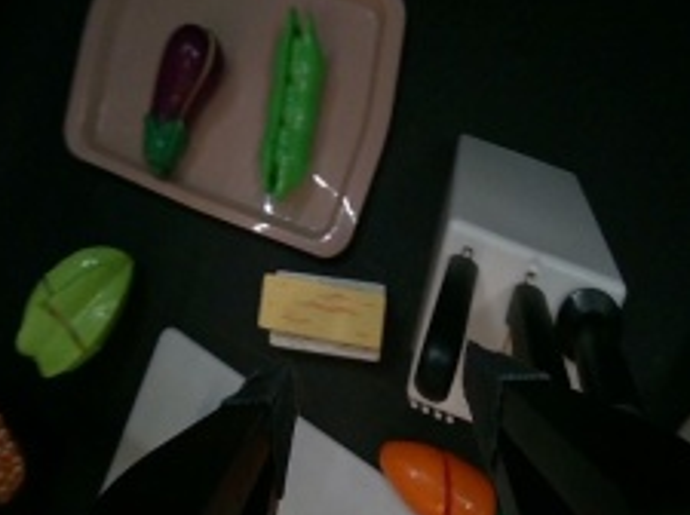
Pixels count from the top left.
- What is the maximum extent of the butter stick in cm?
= 7.9
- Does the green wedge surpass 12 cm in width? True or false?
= False.
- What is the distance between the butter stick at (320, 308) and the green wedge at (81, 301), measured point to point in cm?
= 15.8
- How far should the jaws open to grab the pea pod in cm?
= 2.9
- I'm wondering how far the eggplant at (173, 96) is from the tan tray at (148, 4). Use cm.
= 8.6
